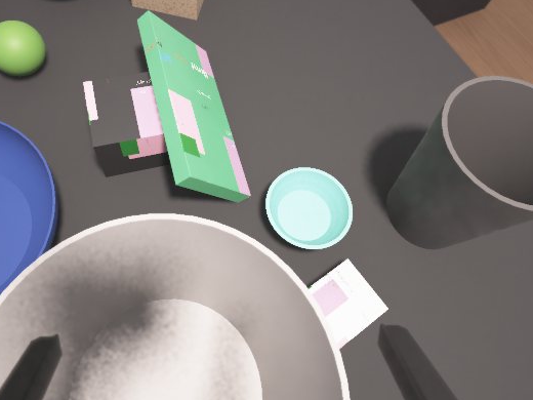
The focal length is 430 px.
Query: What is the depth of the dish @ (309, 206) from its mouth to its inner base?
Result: 0.016 meters
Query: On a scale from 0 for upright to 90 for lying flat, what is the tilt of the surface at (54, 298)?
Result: 12°
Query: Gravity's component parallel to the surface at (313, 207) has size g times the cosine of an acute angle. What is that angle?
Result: 90°
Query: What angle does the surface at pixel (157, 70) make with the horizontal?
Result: 39°
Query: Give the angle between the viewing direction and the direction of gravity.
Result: 25°
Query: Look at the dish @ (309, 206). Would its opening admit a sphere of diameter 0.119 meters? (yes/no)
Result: No
